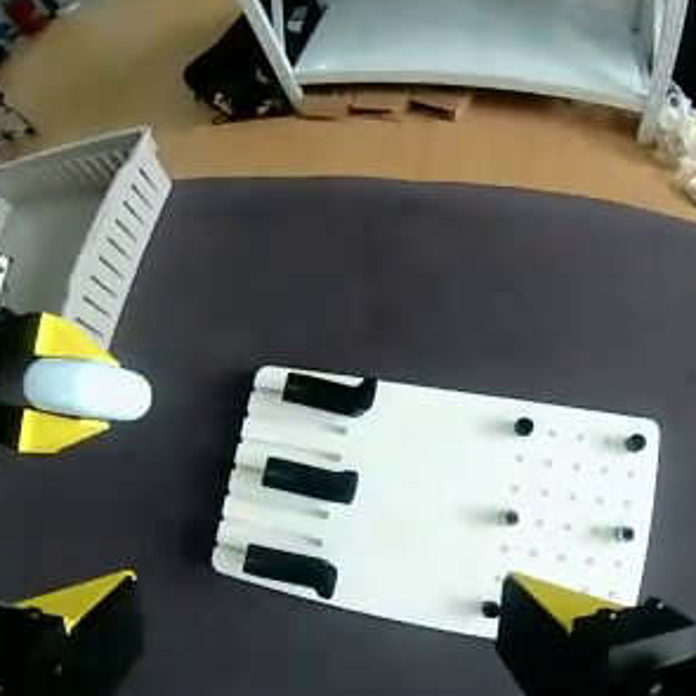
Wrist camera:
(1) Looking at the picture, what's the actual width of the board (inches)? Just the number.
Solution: 6.2
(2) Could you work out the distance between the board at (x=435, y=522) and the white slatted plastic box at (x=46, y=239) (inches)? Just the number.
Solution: 21.6
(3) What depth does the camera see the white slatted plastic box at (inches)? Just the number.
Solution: 20.5
